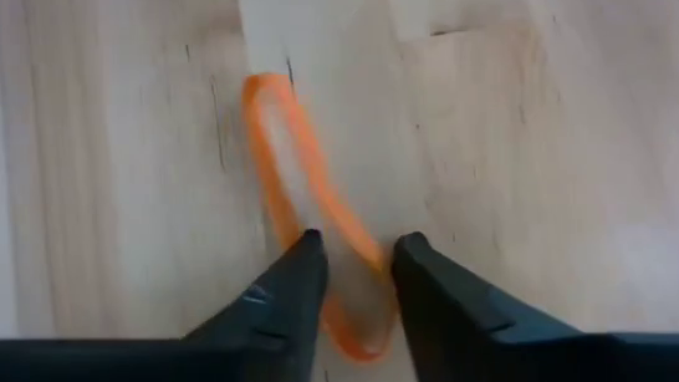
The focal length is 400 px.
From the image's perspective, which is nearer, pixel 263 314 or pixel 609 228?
pixel 263 314

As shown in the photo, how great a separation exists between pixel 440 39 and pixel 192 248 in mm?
79

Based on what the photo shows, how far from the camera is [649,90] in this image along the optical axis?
105mm

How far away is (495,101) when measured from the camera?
10.2 centimetres

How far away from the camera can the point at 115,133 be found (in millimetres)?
92

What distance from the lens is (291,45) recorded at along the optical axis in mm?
100

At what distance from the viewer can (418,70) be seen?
0.101 m

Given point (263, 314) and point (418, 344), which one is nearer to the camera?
point (263, 314)

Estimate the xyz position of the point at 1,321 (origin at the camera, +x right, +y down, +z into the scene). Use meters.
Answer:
(-0.073, 0.028, 0.084)

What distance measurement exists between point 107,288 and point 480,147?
3.62 inches

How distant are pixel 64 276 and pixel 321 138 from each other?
6.5 centimetres

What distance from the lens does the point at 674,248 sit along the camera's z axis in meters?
0.098

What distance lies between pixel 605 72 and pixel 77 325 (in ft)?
0.457

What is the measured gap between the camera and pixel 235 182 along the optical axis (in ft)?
0.301

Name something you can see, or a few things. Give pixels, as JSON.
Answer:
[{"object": "orange rubber band", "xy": [292, 177]}]

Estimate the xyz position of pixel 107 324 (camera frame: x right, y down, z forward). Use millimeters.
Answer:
(-50, 29, 85)

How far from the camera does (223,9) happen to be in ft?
0.336
